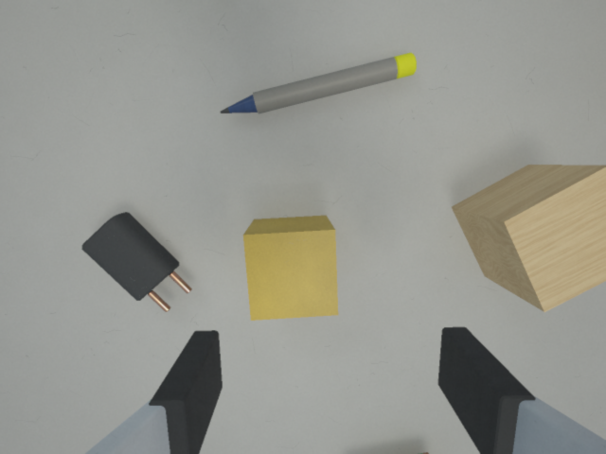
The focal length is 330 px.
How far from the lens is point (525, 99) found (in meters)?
0.203

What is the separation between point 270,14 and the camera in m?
0.190

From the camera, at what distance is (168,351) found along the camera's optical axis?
22.9cm

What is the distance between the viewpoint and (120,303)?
0.725ft

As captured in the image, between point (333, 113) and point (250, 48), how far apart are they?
0.061 m

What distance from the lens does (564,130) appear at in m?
0.208

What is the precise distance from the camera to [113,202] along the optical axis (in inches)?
8.19

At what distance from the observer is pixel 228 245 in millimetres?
216

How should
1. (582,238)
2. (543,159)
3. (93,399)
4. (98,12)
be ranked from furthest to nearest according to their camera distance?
(93,399), (543,159), (98,12), (582,238)

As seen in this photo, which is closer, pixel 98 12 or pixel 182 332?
pixel 98 12

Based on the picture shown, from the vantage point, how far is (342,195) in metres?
0.211

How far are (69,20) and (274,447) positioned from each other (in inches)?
12.20

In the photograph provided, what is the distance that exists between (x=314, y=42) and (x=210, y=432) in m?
0.275

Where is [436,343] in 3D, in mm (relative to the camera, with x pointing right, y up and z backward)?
(95, -83, -234)

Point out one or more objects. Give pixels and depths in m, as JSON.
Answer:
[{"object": "marker", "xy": [327, 85], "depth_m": 0.187}, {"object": "charger", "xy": [133, 257], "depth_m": 0.193}, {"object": "block", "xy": [540, 232], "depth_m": 0.163}]

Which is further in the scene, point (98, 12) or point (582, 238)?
point (98, 12)

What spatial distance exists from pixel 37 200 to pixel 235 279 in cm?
13.2

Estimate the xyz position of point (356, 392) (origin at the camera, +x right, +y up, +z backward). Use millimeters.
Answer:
(39, -120, -240)
